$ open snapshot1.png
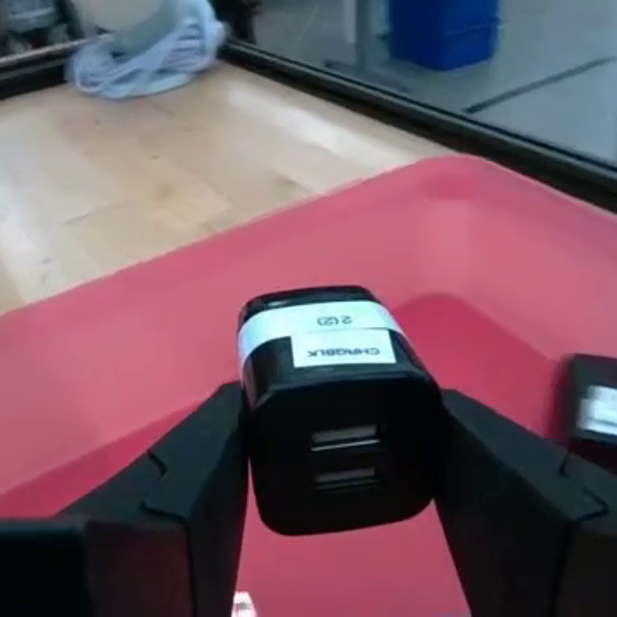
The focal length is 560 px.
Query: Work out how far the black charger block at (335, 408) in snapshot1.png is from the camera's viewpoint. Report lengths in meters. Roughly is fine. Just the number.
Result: 0.09
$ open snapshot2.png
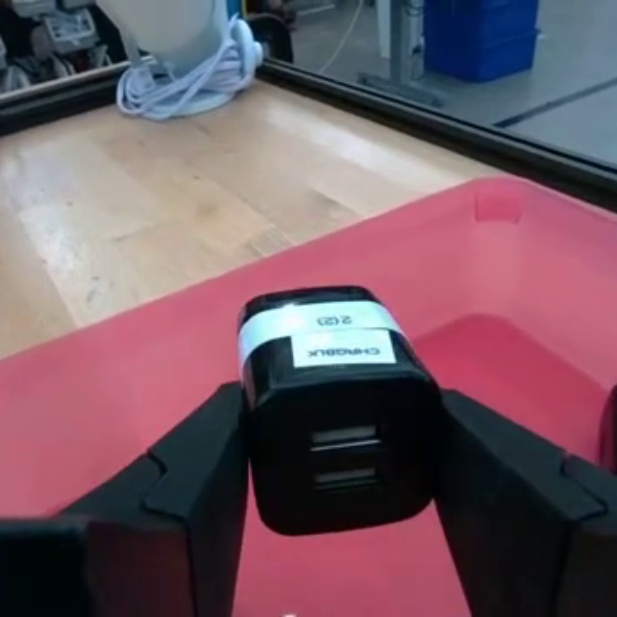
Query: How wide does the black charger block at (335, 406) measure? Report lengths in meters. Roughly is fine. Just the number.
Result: 0.03
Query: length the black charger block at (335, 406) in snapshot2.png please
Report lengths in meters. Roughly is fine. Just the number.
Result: 0.05
